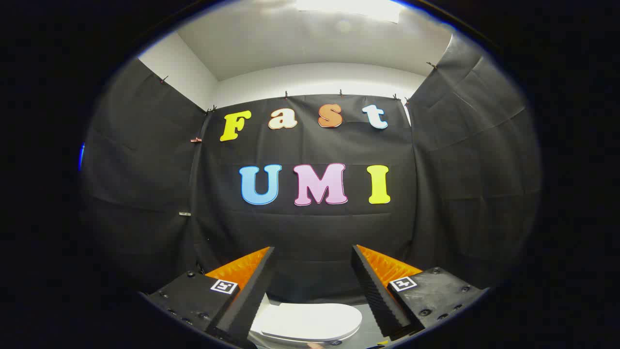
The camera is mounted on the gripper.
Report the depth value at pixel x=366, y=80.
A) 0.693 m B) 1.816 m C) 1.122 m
B
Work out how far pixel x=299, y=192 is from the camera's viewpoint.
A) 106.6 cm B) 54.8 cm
A
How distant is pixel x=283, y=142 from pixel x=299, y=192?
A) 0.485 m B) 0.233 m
A
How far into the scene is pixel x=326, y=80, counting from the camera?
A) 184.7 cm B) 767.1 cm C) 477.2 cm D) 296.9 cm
A
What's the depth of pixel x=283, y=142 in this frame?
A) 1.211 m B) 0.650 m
A
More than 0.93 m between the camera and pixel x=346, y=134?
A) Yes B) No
A
